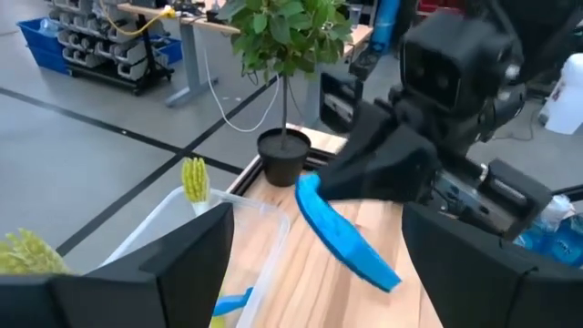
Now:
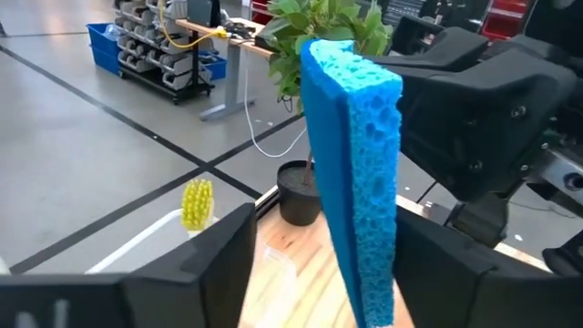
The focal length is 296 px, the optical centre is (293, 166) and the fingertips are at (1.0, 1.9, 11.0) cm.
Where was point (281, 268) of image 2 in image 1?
[277, 221]
